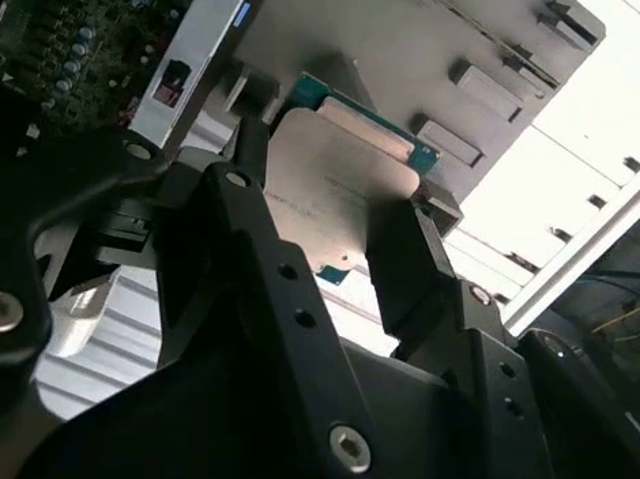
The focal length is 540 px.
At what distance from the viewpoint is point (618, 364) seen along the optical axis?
5.719 feet

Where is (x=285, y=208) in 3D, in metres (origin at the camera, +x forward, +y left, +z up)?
(0.147, 0.010, 0.008)

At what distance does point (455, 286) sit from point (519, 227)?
14.93 inches

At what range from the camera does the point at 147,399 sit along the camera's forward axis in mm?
66

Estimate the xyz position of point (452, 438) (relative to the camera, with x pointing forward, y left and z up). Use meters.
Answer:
(0.083, -0.020, -0.030)

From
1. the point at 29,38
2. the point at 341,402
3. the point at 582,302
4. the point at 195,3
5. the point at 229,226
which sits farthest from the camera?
the point at 582,302

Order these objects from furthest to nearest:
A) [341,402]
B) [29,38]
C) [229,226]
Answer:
1. [29,38]
2. [229,226]
3. [341,402]

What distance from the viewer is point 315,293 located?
85mm

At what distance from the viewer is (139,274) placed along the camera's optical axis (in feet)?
1.531

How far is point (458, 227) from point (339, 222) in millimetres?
339

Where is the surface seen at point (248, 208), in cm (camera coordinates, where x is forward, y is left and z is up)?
(9.9, 1.3, 0.6)

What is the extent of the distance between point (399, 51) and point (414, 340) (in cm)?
30.2

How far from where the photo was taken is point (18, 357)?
0.058 metres

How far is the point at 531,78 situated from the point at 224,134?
224 mm

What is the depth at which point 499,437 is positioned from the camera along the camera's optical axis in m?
0.079

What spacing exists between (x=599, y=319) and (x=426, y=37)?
1.515 m

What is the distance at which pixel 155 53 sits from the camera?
0.349 m

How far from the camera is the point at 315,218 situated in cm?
15.0

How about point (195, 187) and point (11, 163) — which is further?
point (195, 187)

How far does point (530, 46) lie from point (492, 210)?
0.447 ft

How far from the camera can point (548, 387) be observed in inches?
4.31

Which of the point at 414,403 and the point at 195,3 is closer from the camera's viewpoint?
the point at 414,403
